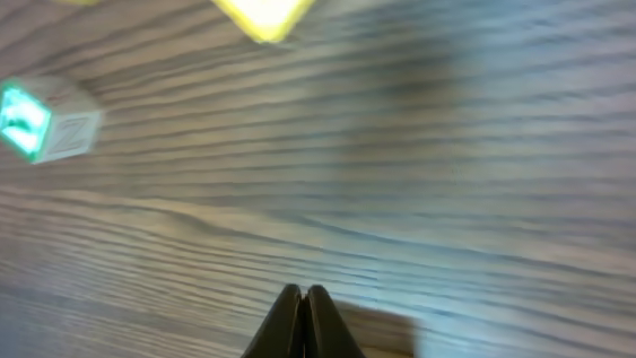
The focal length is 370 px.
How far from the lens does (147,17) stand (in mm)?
164

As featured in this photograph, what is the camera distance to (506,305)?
0.156 metres

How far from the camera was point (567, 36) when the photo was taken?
0.126m

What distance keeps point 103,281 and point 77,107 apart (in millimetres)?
108

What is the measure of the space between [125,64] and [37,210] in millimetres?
117

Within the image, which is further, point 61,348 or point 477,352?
point 61,348

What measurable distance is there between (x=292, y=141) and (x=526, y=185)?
95 mm

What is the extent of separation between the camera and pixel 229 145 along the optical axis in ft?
0.558

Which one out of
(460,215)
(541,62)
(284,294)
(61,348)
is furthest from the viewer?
(61,348)

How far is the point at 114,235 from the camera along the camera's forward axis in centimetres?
20.4

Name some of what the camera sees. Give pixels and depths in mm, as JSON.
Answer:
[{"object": "green block", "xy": [33, 123], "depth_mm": 159}]

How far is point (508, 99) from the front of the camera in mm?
135

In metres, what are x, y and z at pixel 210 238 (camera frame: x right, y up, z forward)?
(-0.055, -0.031, 0.187)

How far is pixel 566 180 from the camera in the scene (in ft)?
0.452

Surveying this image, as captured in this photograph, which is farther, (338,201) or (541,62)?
(338,201)

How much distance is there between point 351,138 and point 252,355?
0.353 feet

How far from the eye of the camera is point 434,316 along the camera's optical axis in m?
0.166

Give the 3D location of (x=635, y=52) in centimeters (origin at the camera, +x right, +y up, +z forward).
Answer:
(10.4, 4.1, 12.3)
